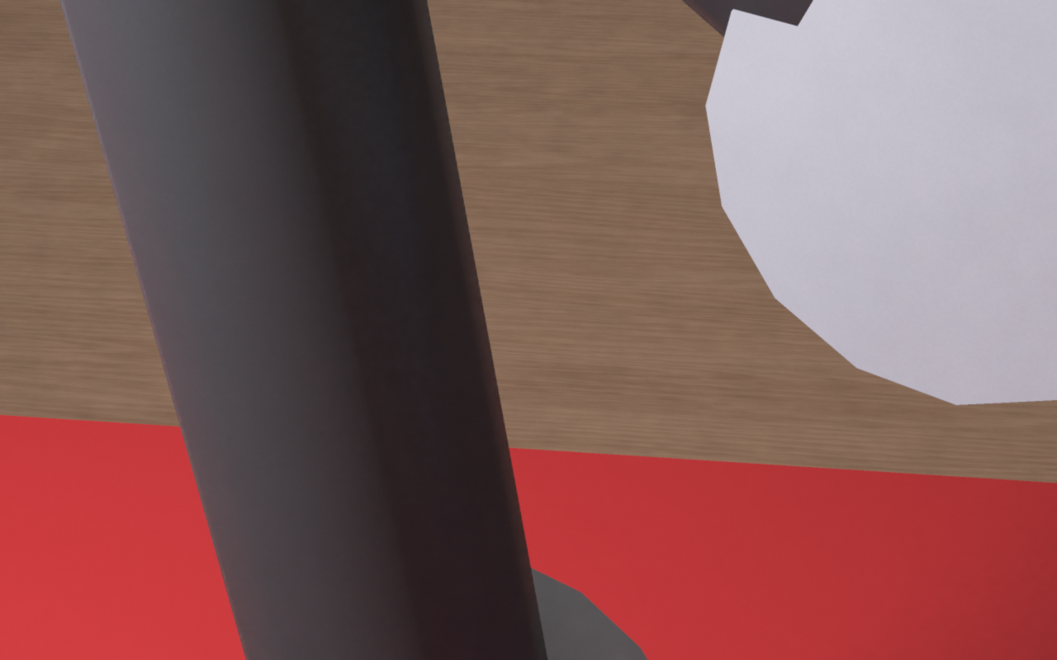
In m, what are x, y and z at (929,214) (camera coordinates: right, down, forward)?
(0.083, -0.024, 0.365)

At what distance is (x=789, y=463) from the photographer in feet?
6.706

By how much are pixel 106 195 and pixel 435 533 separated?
224.1 centimetres

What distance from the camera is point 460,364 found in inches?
17.23

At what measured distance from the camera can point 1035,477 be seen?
6.621 ft

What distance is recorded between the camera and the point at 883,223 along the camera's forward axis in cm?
37.3

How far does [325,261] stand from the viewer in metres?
0.402

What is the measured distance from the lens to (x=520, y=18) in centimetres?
310.7

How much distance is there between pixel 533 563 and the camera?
848 mm

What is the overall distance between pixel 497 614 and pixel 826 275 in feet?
0.457

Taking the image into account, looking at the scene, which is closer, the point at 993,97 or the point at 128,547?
the point at 993,97

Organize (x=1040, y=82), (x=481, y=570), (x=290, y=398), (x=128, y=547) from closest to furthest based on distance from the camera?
1. (x=1040, y=82)
2. (x=290, y=398)
3. (x=481, y=570)
4. (x=128, y=547)

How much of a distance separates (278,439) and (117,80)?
9.4cm

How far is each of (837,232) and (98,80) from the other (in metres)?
0.168

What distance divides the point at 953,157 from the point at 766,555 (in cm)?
51.7

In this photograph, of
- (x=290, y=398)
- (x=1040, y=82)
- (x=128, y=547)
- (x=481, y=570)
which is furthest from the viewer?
(x=128, y=547)

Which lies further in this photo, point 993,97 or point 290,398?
point 290,398

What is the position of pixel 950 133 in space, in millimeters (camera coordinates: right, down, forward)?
(85, -40, 353)

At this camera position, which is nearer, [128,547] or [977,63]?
[977,63]

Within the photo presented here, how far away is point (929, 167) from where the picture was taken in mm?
360

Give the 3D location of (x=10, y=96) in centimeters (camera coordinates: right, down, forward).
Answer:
(-84.4, -38.0, 286.5)

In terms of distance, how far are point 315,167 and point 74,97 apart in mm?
2586

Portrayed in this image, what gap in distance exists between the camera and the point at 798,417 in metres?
2.117
